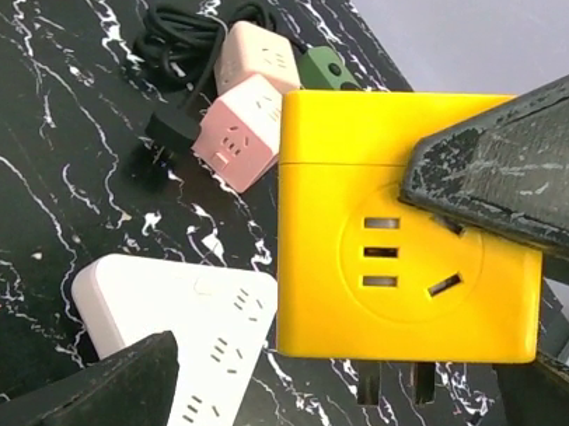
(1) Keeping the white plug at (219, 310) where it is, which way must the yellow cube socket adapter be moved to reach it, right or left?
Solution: left
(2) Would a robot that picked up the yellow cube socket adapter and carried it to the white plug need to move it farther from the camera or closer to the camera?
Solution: farther
